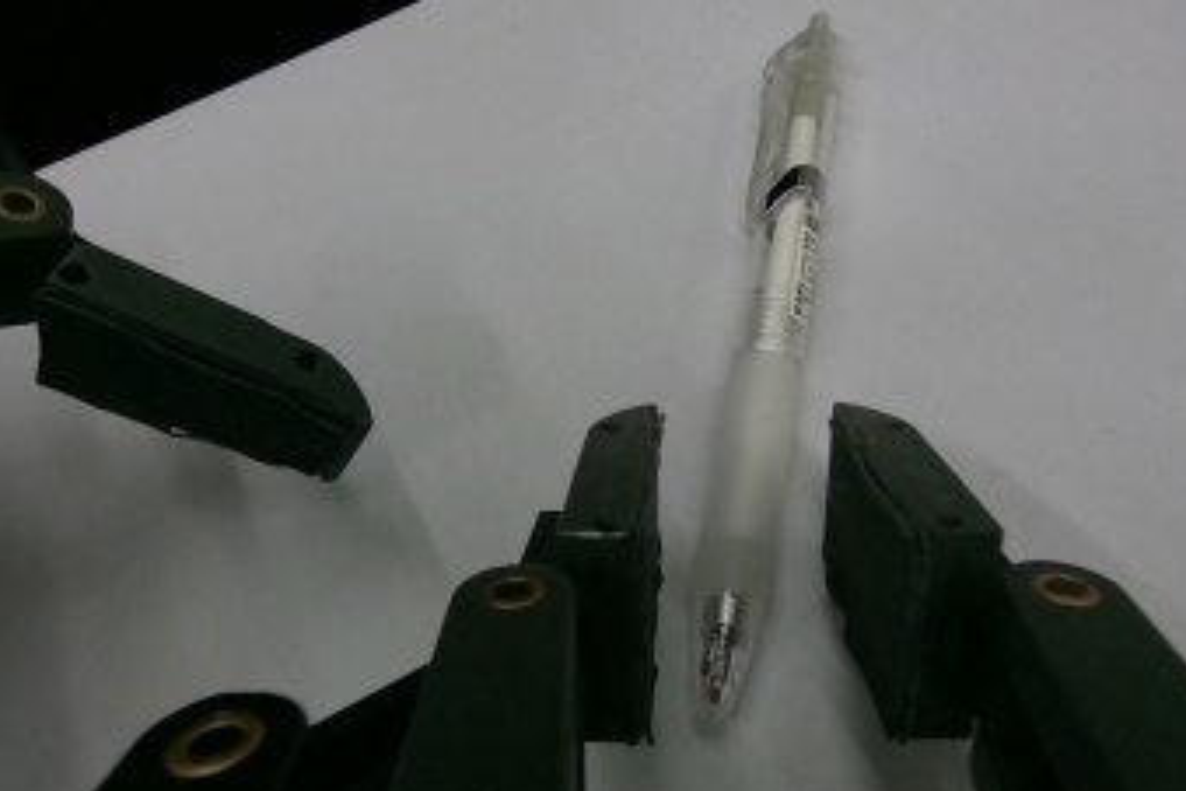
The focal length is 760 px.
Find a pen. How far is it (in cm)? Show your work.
Position in the image: (774, 330)
Endpoints: (734, 370), (803, 379)
Apparent size = √((803 - 734)² + (379 - 370)²) = 70 px
Physical size ≈ 1.1 cm
Depth = focal length · physical size / apparent size = 760 · 1.1 / 70 = 11.9 cm
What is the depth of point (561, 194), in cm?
16.3
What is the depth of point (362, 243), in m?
0.166
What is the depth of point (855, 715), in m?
0.098
